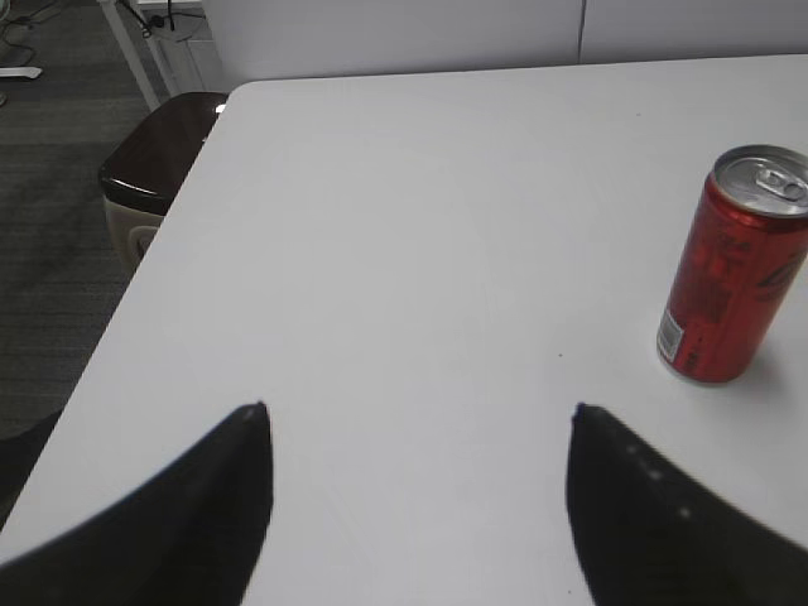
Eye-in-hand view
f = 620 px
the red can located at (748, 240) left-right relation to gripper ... right
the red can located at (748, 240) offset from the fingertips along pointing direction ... 0.19 meters
